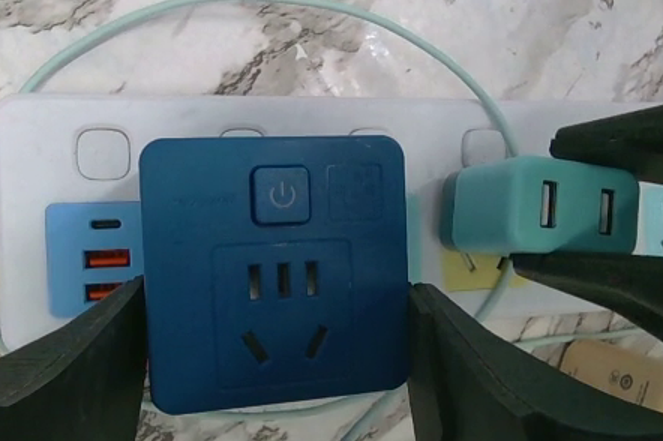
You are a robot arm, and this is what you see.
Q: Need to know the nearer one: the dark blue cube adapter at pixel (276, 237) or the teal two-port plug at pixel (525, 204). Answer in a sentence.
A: Out of the dark blue cube adapter at pixel (276, 237) and the teal two-port plug at pixel (525, 204), closest to the camera is the dark blue cube adapter.
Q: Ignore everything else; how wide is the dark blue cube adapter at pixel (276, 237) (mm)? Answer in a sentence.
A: The dark blue cube adapter at pixel (276, 237) measures 58 mm across.
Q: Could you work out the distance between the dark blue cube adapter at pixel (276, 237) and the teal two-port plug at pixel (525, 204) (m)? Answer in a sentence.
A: The actual distance between the dark blue cube adapter at pixel (276, 237) and the teal two-port plug at pixel (525, 204) is close to 0.069 m.
